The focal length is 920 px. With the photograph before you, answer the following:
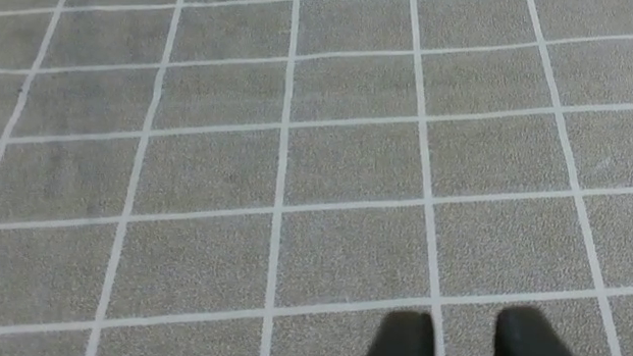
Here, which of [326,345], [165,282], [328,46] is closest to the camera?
[326,345]

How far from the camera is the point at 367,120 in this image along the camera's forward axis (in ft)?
1.075

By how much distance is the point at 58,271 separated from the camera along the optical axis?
294mm

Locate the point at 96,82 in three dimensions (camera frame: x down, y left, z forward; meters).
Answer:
(-0.036, 0.082, 0.358)

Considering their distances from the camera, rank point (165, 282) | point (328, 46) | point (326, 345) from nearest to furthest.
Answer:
1. point (326, 345)
2. point (165, 282)
3. point (328, 46)

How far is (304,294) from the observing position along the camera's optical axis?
0.911ft

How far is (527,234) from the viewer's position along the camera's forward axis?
28.4 centimetres

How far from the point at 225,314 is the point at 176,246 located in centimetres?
3.3

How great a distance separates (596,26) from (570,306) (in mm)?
138

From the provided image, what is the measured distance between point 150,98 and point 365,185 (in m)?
0.094

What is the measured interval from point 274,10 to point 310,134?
0.253 ft

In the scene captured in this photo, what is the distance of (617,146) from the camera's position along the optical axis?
12.07 inches

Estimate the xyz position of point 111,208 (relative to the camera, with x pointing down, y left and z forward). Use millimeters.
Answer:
(10, 66, 311)

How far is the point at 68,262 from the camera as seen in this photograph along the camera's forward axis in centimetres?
29.7

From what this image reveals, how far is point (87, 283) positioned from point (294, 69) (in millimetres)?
113

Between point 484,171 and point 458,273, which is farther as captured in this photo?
point 484,171

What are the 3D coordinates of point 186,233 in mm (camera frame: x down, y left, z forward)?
(17, 41, 300)

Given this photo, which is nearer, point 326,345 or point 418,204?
point 326,345

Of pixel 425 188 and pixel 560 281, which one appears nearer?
pixel 560 281

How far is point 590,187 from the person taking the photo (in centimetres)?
29.5

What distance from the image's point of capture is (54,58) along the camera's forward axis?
0.371 metres

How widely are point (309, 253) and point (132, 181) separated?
0.070 m

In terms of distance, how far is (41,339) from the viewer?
0.277 metres
